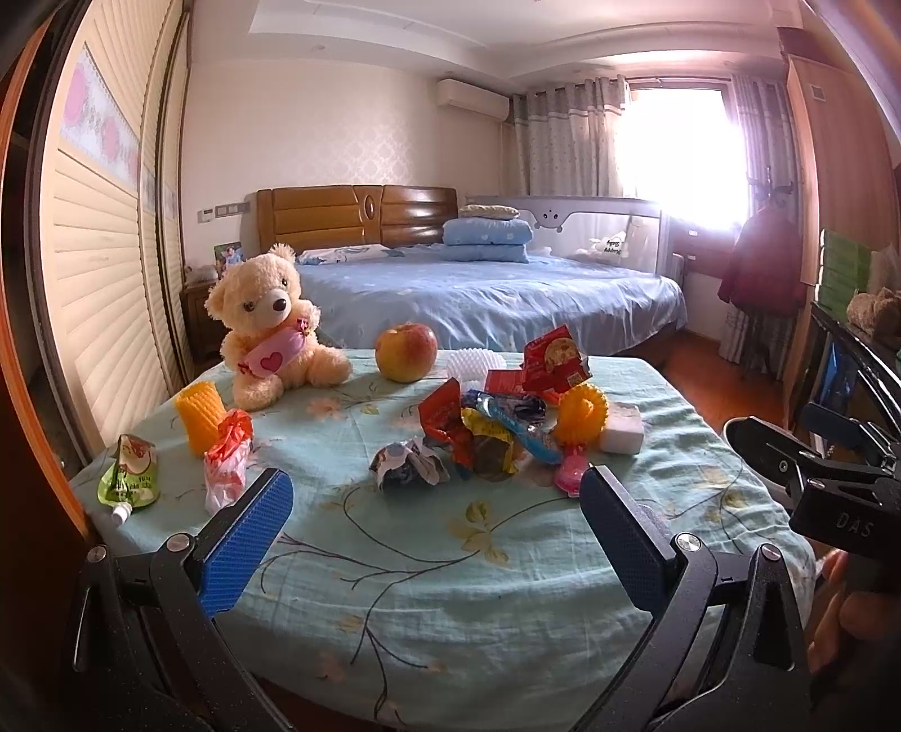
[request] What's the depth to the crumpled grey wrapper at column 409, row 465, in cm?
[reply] The crumpled grey wrapper at column 409, row 465 sits about 29.4 cm away.
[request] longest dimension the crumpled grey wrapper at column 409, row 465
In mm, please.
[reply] around 64 mm
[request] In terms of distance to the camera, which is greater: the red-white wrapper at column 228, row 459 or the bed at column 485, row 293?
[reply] The bed.
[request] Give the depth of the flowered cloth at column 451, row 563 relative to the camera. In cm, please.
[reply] About 22.9 cm from the camera.
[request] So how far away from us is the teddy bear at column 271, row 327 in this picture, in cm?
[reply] Depth: 42.2 cm.
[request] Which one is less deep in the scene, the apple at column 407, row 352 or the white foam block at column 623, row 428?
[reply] It's the white foam block.
